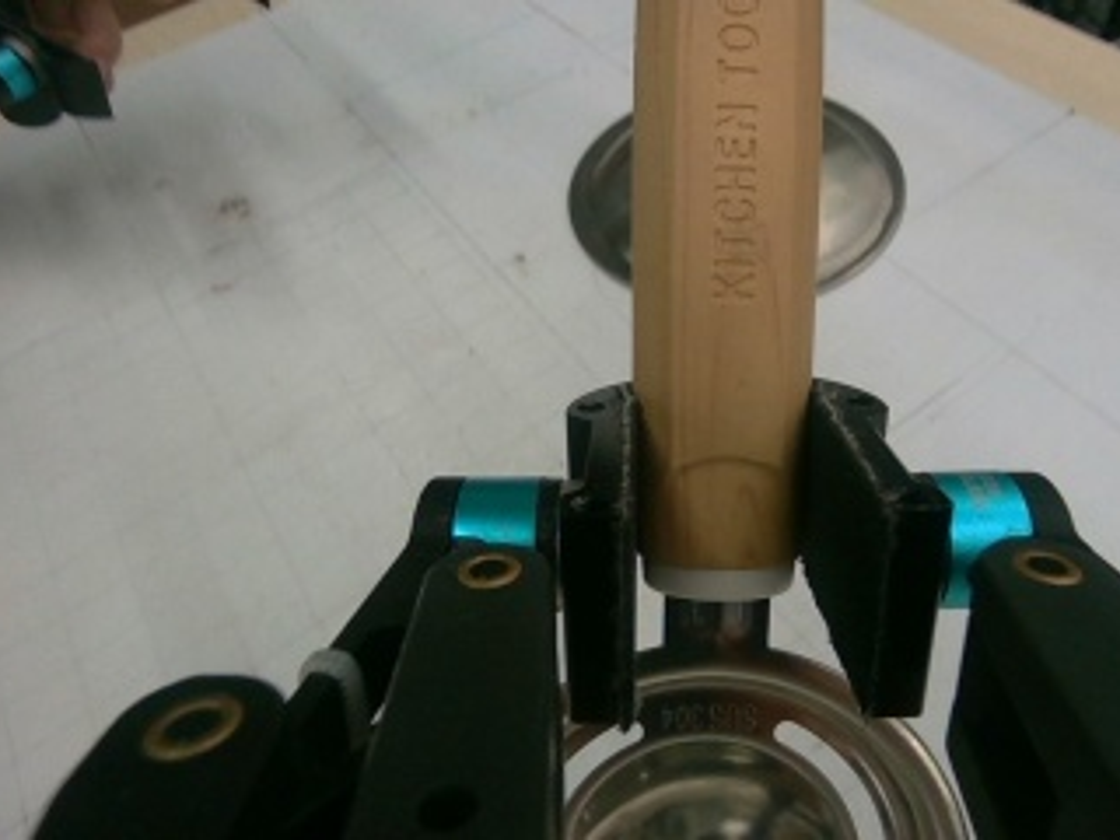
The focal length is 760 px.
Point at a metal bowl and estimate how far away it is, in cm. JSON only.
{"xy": [855, 194], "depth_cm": 31.9}
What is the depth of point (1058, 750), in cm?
5.3
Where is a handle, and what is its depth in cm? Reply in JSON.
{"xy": [722, 260], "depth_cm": 9.2}
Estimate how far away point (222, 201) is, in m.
0.374
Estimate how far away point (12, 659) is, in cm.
24.9
